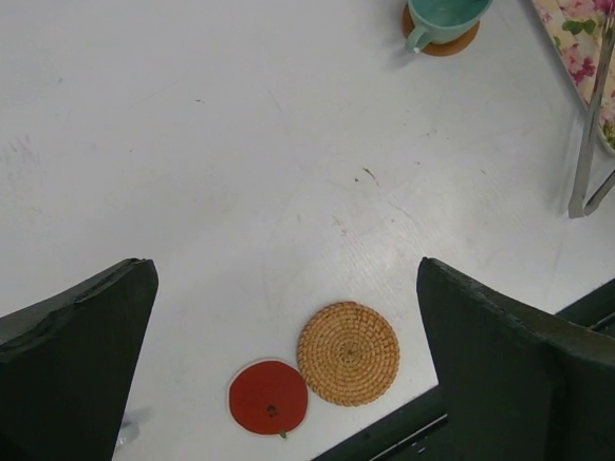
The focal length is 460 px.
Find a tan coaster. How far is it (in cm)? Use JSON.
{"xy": [348, 347], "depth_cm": 48.7}
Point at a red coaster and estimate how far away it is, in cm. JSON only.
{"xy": [266, 391], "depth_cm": 48.9}
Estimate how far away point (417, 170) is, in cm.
51.7
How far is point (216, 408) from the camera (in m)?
0.492
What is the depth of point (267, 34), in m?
0.553
